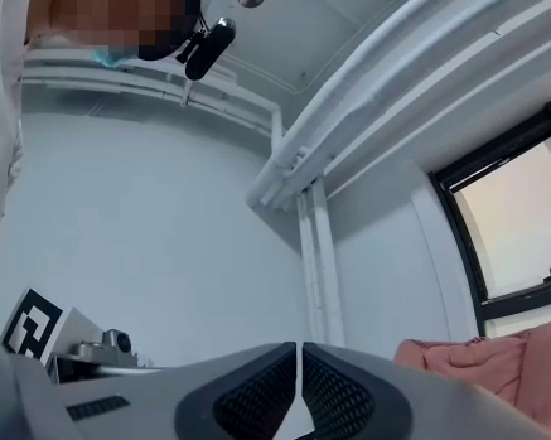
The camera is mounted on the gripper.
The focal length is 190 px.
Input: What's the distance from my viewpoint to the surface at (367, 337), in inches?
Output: 34.6 in
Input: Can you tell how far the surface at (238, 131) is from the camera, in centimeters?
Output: 202.2 cm
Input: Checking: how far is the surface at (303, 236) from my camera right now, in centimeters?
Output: 134.4 cm
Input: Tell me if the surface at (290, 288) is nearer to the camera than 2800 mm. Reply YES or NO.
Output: YES
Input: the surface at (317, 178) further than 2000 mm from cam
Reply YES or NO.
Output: NO
